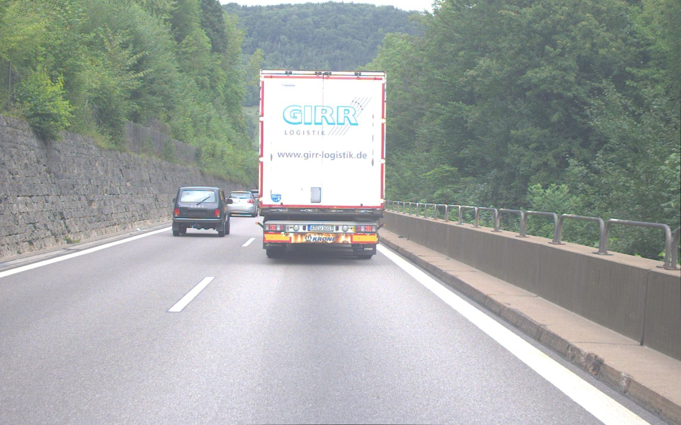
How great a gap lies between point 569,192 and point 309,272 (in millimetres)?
22446

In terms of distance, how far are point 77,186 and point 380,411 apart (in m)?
26.1

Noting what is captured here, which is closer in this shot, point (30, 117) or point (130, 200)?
point (30, 117)

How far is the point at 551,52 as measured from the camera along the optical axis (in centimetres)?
5194

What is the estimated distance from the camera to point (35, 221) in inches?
1084

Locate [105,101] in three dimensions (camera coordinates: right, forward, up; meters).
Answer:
(-8.10, 42.37, 3.70)

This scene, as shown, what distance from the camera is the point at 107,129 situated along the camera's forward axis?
41923 mm

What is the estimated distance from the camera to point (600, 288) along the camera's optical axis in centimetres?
1317

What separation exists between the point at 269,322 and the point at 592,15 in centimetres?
3519

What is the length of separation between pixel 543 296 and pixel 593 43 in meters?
30.7

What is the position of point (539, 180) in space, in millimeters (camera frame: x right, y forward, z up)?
(7977, 48183, 1081)

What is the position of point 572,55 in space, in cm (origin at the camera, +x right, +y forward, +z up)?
(988, 5133, 640)

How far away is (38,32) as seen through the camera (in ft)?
100

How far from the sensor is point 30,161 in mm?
28257

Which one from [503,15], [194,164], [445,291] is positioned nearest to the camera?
[445,291]

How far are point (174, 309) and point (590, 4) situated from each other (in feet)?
116

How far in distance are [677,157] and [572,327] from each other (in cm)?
1820

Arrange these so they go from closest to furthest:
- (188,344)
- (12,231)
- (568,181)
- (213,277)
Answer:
(188,344) < (213,277) < (12,231) < (568,181)

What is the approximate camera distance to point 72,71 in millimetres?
35779

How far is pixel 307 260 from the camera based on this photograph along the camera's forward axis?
2572cm

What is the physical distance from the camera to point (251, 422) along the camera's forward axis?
795 cm

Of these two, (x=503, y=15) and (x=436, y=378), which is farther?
(x=503, y=15)

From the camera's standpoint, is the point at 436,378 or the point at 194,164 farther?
the point at 194,164
